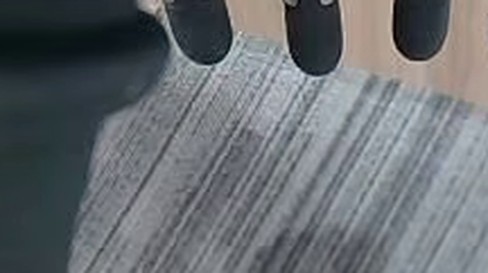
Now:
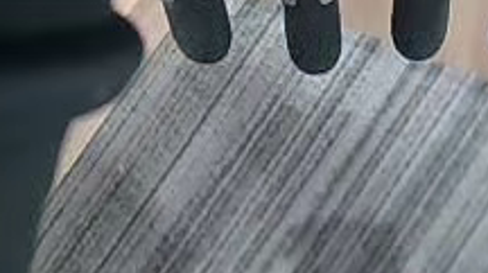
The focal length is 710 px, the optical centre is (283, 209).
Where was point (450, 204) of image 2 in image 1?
[417, 217]
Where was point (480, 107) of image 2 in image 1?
[438, 122]
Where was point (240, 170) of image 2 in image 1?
[205, 197]
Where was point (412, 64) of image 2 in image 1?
[374, 82]
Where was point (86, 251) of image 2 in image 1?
out of view
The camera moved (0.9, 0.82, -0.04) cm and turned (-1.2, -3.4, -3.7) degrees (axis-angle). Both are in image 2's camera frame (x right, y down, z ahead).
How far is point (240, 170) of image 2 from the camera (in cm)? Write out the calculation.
Same point in image 1: (205, 197)
Lens distortion: small
Corrected for the turn = (205, 197) rotated by (1.2, 3.4, 3.7) degrees = (249, 179)
Parallax in x = 249 − 240 = 9 px, too small to triangulate
Depth by eye ≈ 65.6 cm
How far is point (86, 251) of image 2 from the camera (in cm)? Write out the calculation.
Same point in image 1: out of view, so can't triangulate
Depth by eye ≈ 66.2 cm
